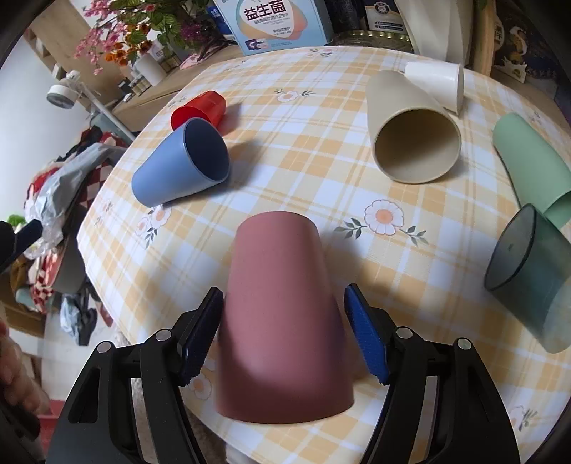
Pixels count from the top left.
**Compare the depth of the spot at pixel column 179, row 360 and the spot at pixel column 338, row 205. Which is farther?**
The spot at pixel column 338, row 205

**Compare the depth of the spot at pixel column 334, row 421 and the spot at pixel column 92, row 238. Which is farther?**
The spot at pixel column 92, row 238

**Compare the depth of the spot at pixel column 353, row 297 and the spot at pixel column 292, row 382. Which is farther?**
The spot at pixel column 353, row 297

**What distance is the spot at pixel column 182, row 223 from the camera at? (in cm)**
22 cm

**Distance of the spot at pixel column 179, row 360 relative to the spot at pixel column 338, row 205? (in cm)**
15 cm

